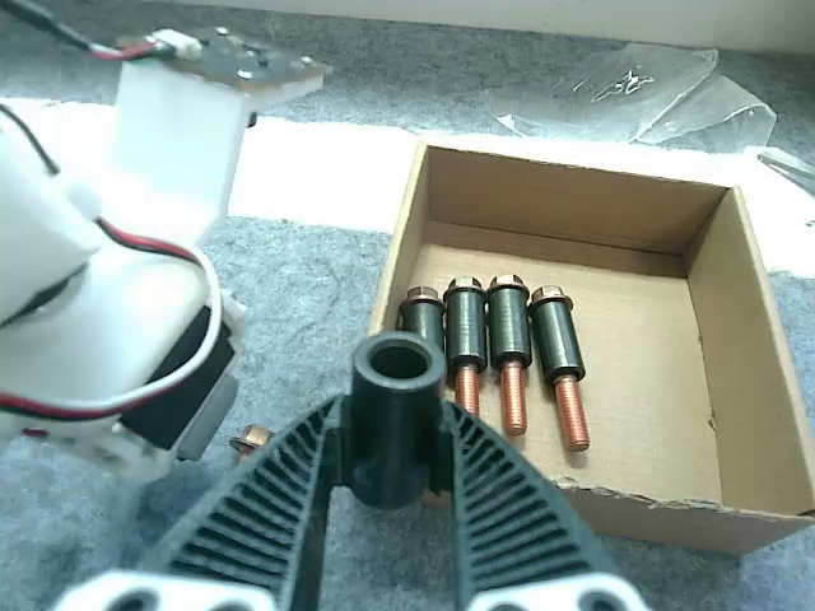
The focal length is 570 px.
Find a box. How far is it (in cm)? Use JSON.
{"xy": [740, 383], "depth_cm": 23.1}
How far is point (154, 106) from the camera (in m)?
0.148
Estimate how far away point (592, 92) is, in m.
0.389
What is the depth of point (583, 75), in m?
0.401
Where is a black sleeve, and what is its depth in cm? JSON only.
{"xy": [396, 421], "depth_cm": 10.7}
